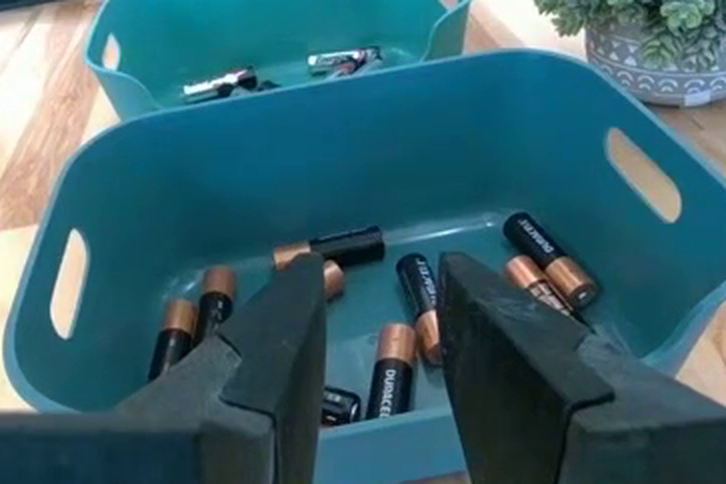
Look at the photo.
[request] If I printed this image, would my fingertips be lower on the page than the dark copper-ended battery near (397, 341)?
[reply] no
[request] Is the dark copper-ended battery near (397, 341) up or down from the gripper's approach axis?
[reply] down
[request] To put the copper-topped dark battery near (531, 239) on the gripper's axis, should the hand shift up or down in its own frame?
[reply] down
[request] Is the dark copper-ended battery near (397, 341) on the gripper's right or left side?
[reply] right
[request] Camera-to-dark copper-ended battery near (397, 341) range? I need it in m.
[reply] 0.233
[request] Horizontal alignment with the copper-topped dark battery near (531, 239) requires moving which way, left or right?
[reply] right
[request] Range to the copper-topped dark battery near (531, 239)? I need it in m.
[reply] 0.265
